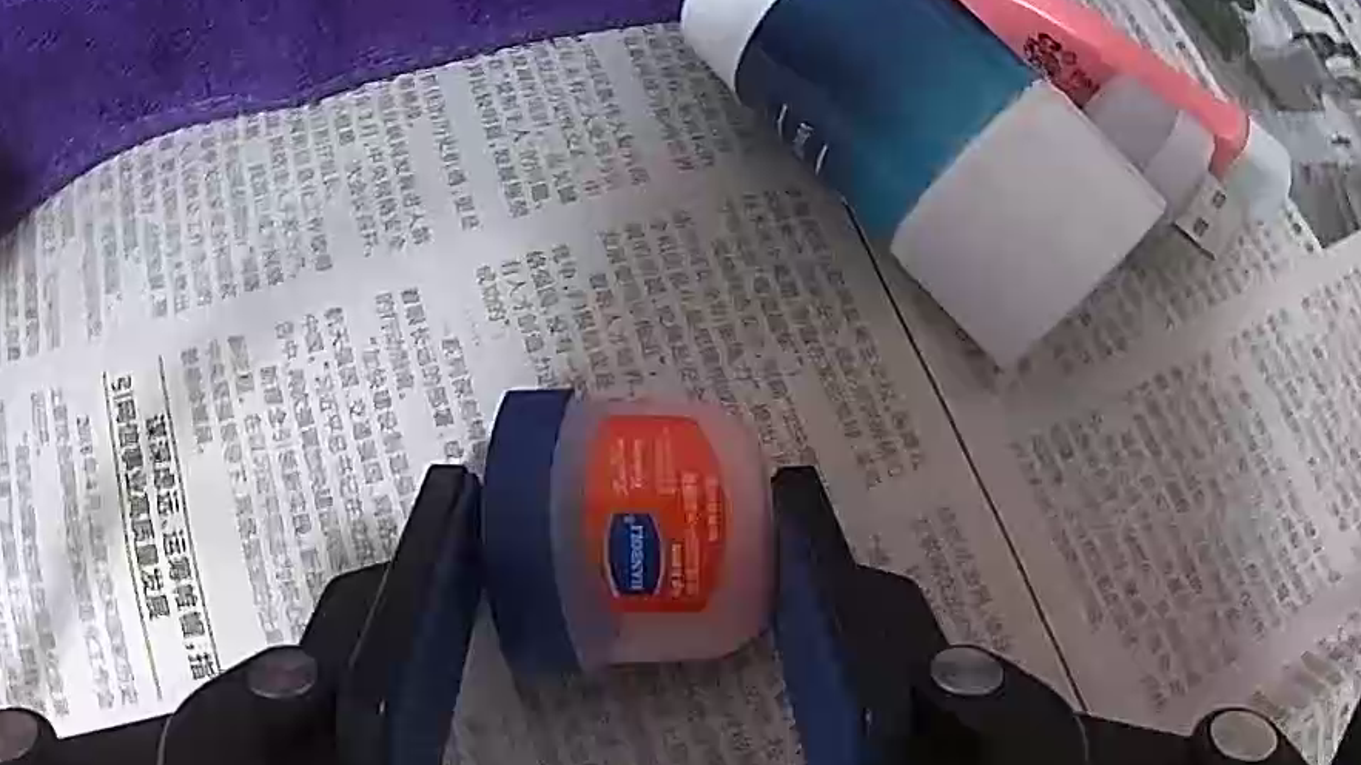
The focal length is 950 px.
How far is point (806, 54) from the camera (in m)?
0.13
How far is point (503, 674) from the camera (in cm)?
11.5
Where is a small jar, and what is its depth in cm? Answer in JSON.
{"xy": [621, 514], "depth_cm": 10.7}
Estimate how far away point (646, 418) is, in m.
0.12
